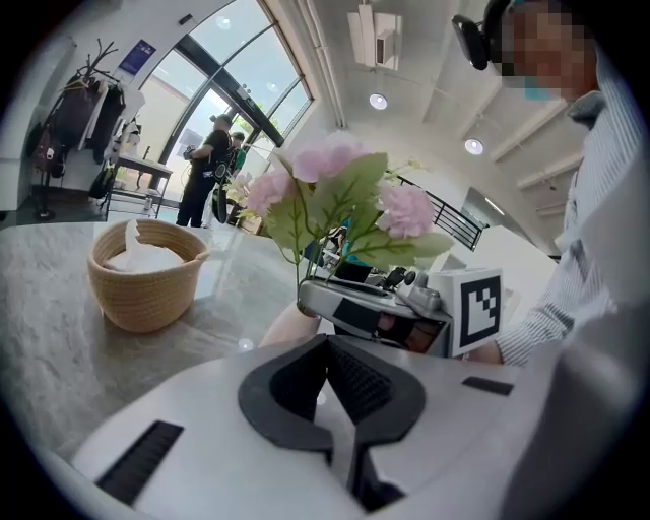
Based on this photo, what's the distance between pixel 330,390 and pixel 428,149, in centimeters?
672.2 cm
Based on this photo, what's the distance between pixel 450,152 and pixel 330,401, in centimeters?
705.4 cm
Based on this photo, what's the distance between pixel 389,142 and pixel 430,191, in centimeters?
226.1 cm
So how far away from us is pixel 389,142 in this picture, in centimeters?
447.6 cm
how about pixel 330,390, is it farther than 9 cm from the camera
yes
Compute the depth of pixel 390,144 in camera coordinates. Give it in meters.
4.479 m
